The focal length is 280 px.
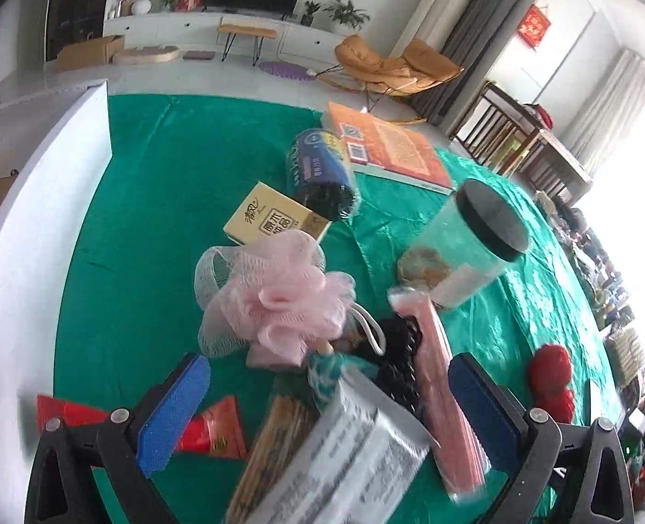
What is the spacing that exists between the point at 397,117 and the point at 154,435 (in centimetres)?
231.8

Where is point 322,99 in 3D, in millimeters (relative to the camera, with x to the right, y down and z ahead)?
(-6, -1139, 1743)

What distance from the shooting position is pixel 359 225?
295 millimetres

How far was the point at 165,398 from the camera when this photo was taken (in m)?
0.07

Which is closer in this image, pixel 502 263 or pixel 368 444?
pixel 368 444

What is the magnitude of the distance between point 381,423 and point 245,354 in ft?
0.33

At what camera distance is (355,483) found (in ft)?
0.37

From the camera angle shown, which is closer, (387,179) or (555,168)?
(387,179)

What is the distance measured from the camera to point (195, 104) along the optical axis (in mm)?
337

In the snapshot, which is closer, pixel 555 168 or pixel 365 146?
pixel 365 146

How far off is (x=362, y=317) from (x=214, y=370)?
0.10 meters

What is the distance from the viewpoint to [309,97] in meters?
1.70

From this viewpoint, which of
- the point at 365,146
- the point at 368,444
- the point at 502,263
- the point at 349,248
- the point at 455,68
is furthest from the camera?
the point at 455,68

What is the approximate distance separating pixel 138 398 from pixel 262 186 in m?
0.19

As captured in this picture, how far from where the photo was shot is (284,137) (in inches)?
13.73

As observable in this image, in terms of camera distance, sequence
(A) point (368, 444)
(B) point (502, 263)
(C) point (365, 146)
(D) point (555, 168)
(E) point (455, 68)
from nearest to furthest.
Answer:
(A) point (368, 444)
(B) point (502, 263)
(C) point (365, 146)
(E) point (455, 68)
(D) point (555, 168)

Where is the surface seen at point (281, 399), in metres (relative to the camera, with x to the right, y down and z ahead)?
(-0.026, 0.085, 0.160)

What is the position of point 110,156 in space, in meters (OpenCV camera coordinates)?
(-0.238, -0.121, 0.234)

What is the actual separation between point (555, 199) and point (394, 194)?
0.90 meters

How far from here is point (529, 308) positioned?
1.096 feet

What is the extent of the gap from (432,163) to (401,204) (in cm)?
13.2

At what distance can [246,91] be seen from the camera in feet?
5.01

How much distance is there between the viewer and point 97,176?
213 millimetres
